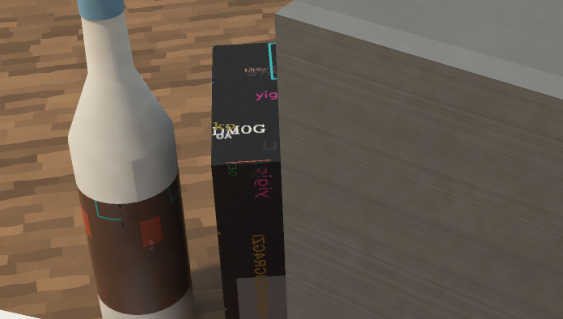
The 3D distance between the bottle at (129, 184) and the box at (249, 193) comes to 99 mm.
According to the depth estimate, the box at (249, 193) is 642 mm from the camera.
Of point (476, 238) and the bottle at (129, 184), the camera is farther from the bottle at (129, 184).
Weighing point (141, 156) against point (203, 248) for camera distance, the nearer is point (141, 156).
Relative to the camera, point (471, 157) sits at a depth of 401 mm.
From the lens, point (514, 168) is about 392 mm away.
